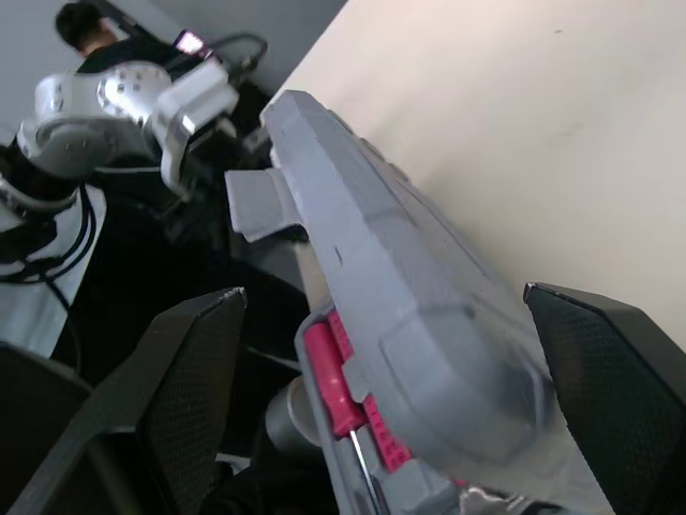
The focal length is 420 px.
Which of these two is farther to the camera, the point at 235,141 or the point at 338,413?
the point at 235,141

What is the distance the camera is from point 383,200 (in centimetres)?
13.9

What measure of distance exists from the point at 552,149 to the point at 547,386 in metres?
0.186

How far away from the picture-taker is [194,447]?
0.070m

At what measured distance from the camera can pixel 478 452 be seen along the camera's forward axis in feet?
0.291

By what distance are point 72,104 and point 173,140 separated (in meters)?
0.108

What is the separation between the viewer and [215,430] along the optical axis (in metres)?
0.080

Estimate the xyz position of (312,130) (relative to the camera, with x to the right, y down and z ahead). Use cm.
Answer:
(-1.6, -5.5, 18.3)

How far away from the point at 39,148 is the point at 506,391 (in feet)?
1.203

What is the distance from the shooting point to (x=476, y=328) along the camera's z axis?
0.305ft

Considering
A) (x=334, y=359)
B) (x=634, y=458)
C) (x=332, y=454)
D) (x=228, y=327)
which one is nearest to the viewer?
(x=634, y=458)

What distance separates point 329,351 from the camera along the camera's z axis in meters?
0.277

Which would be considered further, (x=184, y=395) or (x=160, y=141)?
(x=160, y=141)

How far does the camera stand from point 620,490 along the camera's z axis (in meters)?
0.069

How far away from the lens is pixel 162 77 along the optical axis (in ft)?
1.082

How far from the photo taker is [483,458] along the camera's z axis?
0.296ft

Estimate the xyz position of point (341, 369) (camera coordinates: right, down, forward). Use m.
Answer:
(-0.004, 0.071, 0.265)

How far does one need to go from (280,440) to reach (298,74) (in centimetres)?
53.1

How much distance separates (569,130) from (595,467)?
20.8 cm

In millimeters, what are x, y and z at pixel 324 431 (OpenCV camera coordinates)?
(-15, 105, 253)

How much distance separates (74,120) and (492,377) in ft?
1.137

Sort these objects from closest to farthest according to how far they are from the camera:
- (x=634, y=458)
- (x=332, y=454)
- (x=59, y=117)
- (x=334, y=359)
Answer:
(x=634, y=458), (x=332, y=454), (x=334, y=359), (x=59, y=117)

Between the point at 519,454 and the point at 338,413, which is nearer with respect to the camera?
the point at 519,454
